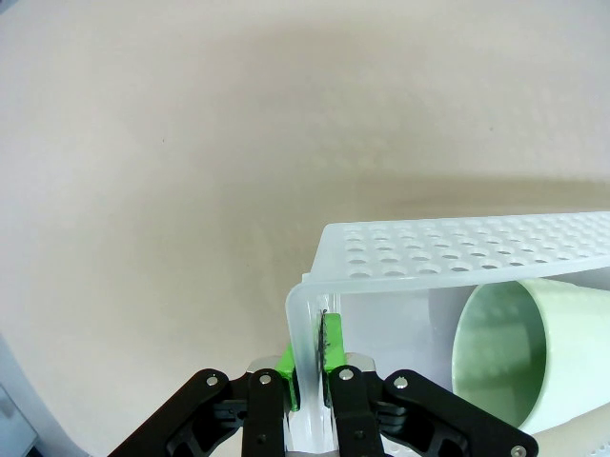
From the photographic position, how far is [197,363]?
0.817 feet

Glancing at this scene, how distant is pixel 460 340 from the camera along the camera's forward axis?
17.8 cm

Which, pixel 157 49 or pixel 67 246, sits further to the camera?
pixel 67 246

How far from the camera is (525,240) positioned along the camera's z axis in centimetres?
11.8

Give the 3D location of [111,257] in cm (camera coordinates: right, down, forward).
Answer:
(-14.1, 1.8, 22.6)

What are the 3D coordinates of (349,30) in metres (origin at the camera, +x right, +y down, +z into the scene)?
(0.022, -0.100, 0.149)

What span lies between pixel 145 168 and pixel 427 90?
165 mm

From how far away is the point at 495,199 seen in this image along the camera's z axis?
169 millimetres

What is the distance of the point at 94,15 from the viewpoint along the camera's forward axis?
0.157m

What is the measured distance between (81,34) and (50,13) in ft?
0.140

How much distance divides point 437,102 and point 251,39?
0.100 m

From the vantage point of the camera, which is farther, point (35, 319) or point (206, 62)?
point (35, 319)

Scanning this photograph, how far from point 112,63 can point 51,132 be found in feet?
0.248

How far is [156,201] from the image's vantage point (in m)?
0.200

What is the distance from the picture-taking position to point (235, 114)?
0.568ft

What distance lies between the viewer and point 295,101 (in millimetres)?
166

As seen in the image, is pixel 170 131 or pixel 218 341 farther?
pixel 218 341
